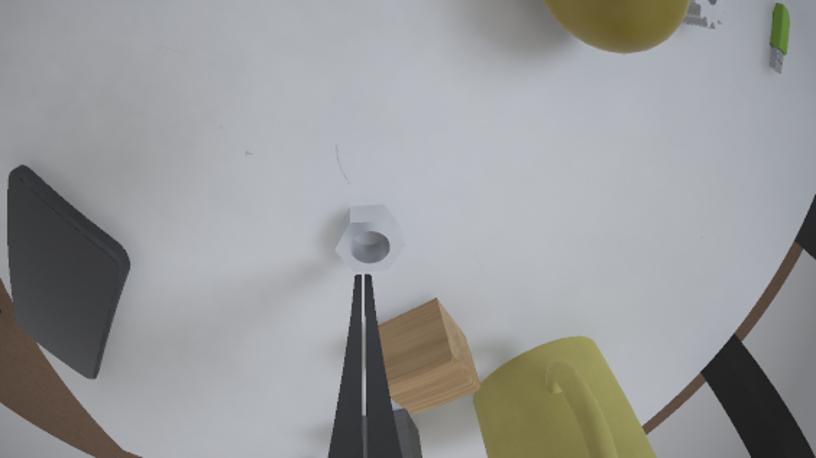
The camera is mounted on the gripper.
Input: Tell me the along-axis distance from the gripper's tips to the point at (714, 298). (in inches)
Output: 1.0 in
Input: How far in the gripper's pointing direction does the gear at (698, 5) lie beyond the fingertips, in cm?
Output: 0.6 cm
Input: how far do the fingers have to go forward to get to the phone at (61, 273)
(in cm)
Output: 0.6 cm
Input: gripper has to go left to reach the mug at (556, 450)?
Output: no
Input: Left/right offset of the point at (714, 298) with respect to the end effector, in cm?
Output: right: 28.1 cm
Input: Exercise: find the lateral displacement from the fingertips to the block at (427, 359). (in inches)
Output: right: 0.9 in
